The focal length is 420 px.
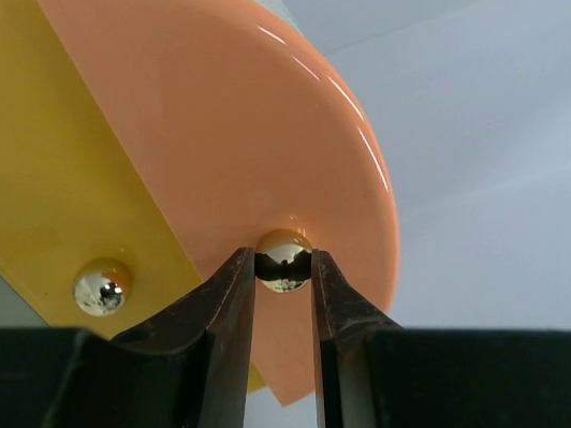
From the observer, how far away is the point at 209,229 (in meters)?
0.158

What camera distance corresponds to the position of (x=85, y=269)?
0.164m

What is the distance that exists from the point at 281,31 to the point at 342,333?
93 millimetres

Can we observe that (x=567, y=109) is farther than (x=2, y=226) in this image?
Yes

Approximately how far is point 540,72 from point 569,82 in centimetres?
3.8

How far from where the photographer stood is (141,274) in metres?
0.170

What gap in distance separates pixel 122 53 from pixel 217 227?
6.6 centimetres

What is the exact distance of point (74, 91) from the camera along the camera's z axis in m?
0.136

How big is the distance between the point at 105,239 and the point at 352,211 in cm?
9.4

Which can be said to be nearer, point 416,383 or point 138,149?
point 416,383

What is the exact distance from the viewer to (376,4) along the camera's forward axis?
0.476 meters

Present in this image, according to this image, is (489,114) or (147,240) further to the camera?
(489,114)

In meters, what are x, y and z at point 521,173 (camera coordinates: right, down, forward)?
(0.313, -0.054, 0.546)

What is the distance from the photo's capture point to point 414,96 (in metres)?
0.557

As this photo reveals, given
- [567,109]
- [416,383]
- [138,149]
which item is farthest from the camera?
[567,109]

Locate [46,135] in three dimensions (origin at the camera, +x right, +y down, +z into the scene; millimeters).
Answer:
(-80, -26, 142)

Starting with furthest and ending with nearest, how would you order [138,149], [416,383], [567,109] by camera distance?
[567,109], [138,149], [416,383]

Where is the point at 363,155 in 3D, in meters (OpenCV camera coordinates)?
(0.027, -0.020, 0.145)

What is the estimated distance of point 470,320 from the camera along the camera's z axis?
1.861ft

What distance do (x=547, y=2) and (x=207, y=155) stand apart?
1.884ft

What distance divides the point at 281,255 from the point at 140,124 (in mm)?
64

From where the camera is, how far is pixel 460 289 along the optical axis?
22.30 inches

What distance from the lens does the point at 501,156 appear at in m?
0.548
